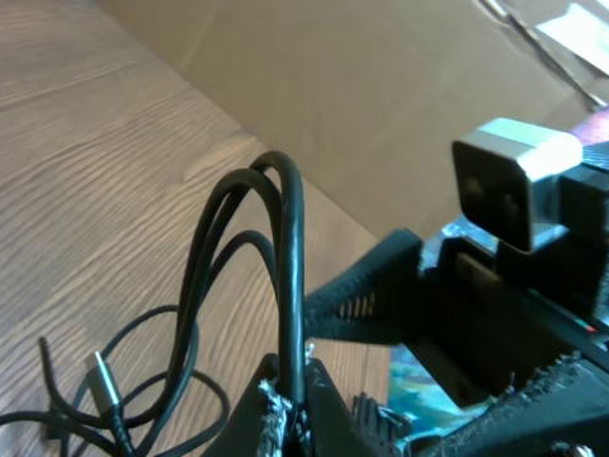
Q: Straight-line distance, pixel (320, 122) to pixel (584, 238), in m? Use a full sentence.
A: Pixel (320, 122) and pixel (584, 238) sit about 0.670 m from each other.
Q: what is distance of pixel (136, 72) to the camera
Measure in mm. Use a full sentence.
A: Pixel (136, 72) has a depth from the camera of 711 mm.
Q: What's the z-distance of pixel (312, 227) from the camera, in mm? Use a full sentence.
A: From the viewpoint of this photo, pixel (312, 227) is 754 mm away.
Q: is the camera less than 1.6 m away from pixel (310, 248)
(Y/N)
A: Y
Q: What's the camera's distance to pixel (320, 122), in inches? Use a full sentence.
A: Pixel (320, 122) has a depth from the camera of 30.8 in.
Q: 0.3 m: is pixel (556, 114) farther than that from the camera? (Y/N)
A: Y
